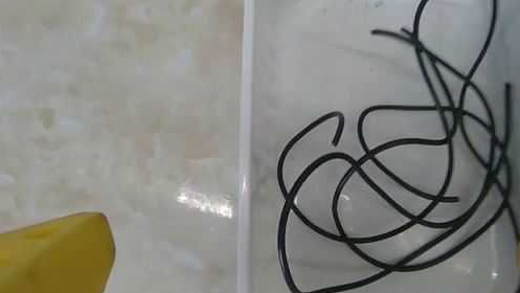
How far in the gripper's pointing direction does the glossy white tub @ (258, 93) lie beyond the fingertips?
[A] 56.7cm [B] 13.0cm [C] 118.7cm [D] 27.1cm
Answer: [B] 13.0cm
In which lateral direction, left or right, does the glossy white tub @ (258, 93) sit relative to the gripper?
[A] right [B] left
Answer: [B] left
